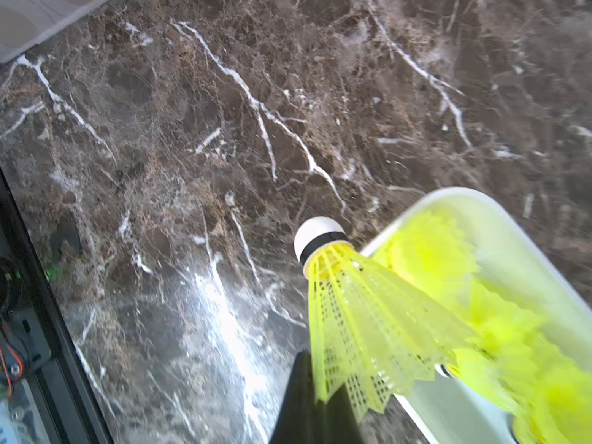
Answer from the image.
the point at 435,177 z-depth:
27 cm
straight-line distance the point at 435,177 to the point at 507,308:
14 cm
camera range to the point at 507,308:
20 cm
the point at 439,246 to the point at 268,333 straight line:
19 cm
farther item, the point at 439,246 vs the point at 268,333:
the point at 268,333
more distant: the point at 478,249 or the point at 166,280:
the point at 166,280
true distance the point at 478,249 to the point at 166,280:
34 cm
